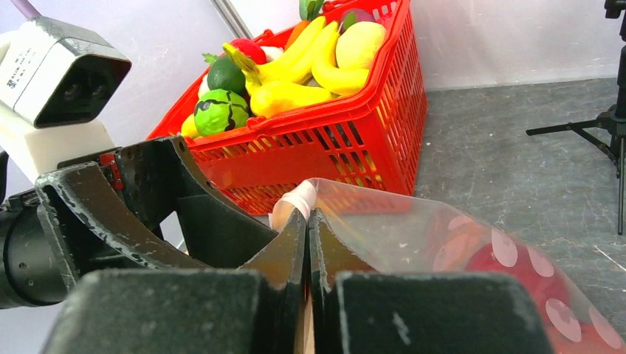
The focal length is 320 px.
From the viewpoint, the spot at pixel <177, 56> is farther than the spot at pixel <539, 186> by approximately 34.6 cm.
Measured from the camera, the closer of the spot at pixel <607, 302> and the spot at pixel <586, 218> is the spot at pixel <607, 302>.
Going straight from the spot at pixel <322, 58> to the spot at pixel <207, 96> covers 17.9 cm.
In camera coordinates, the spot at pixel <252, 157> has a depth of 46.0 cm.
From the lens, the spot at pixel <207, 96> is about 44.3 cm away.
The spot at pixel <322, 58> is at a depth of 47.7 cm.
